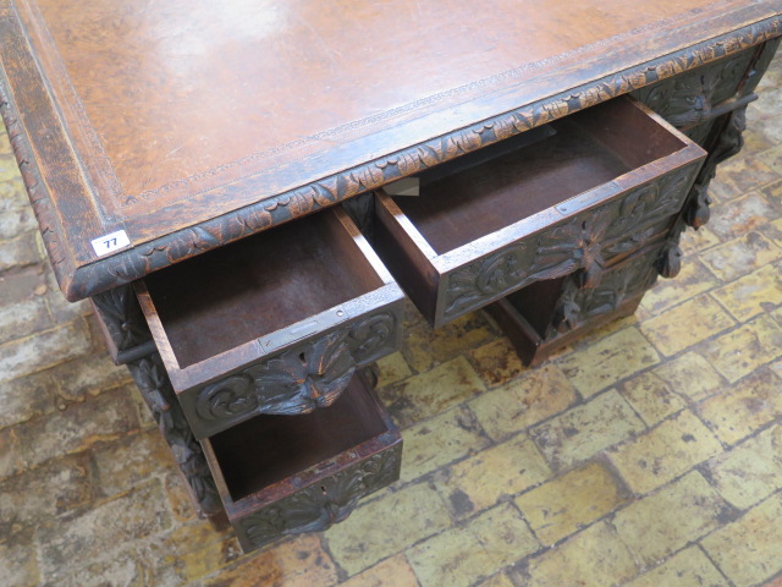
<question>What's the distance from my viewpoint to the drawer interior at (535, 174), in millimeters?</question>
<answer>1894 mm</answer>
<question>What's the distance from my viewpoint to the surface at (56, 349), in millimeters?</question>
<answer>2315 mm</answer>
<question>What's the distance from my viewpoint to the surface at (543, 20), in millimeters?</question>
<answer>1863 mm</answer>
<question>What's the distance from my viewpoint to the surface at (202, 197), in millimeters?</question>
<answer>1570 mm</answer>
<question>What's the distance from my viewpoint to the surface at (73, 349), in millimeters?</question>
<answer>2318 mm</answer>
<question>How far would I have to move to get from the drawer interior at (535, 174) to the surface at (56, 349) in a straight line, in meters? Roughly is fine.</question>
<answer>1.17 m</answer>
